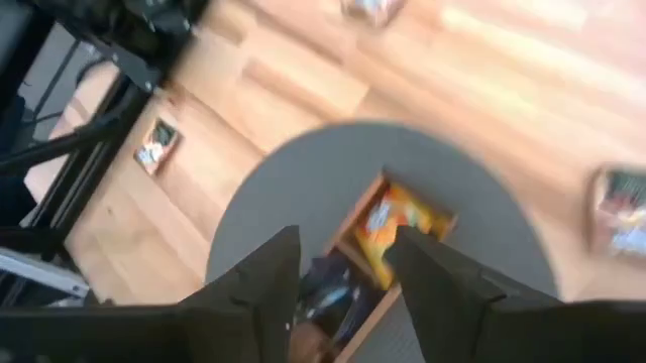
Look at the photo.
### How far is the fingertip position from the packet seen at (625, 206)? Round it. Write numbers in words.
twenty-eight centimetres

